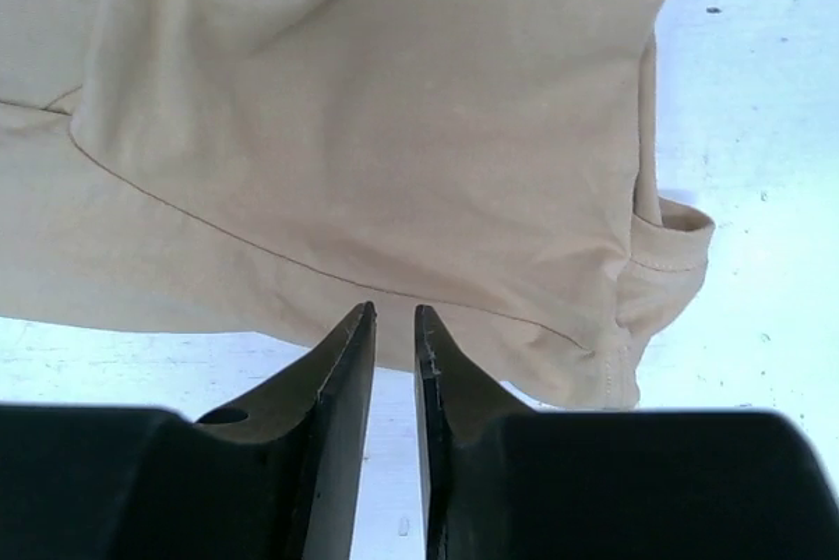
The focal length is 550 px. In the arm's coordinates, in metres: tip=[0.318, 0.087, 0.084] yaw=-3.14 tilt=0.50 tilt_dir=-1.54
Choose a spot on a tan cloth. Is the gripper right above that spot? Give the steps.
Tan cloth: pixel (334, 111)
Spot straight below the gripper: (403, 230)
Offset right in the image ≈ -0.026 m
Offset up in the image ≈ 0.046 m
Image right, in the arm's axes = (cos(yaw), sin(yaw)) = (cos(-3.14), sin(-3.14)) = (-1.000, -0.002)
Image up, in the arm's axes = (-sin(yaw), cos(yaw)) = (0.002, -1.000)
Move = offset right · image right + offset up · image up = -0.026 · (-1.000, -0.002) + 0.046 · (0.002, -1.000) = (0.026, -0.046) m
New position = tip + move = (0.318, 0.087) + (0.026, -0.046) = (0.344, 0.041) m
Distance to move = √(0.026² + (-0.046)²) = 0.053 m
Lined up (within 0.02 m)? 0.053 ≥ 0.02, so no
